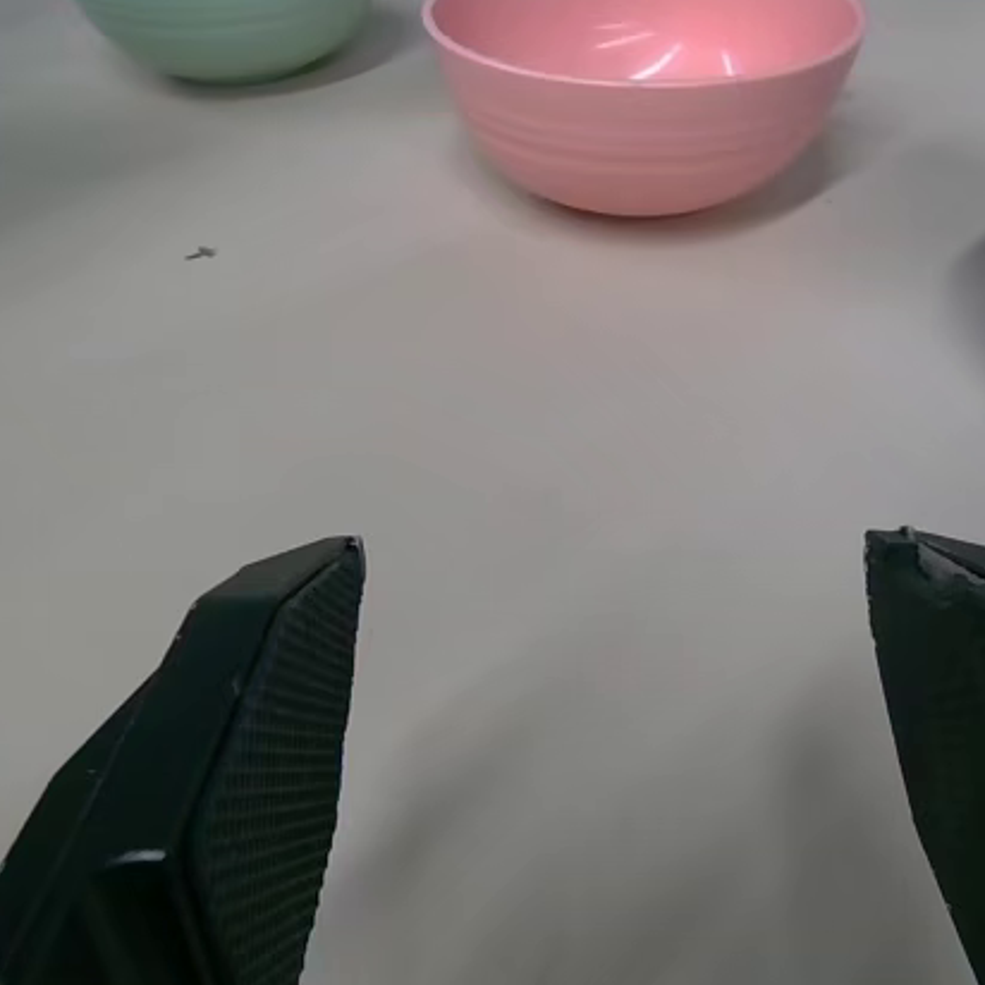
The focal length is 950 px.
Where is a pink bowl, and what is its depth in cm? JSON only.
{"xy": [665, 39], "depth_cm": 33.6}
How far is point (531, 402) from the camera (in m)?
0.230
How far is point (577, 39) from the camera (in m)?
0.328
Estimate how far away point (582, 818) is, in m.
0.141
